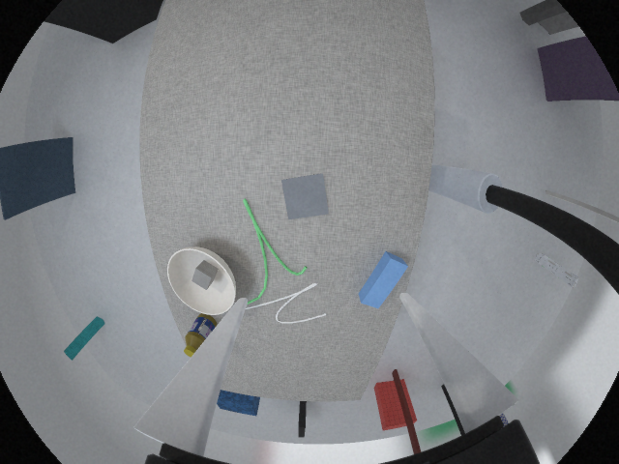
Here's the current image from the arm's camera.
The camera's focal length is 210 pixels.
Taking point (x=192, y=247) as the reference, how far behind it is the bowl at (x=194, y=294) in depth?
6.8 cm
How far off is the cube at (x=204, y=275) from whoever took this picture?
38.2 cm
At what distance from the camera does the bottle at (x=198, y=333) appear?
40.9 cm
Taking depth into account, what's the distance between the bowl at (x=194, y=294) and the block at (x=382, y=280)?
41.0 cm
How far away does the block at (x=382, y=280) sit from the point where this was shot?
38.7 cm
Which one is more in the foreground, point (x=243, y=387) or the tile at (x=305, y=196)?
the tile at (x=305, y=196)
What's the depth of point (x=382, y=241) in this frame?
39.5 cm
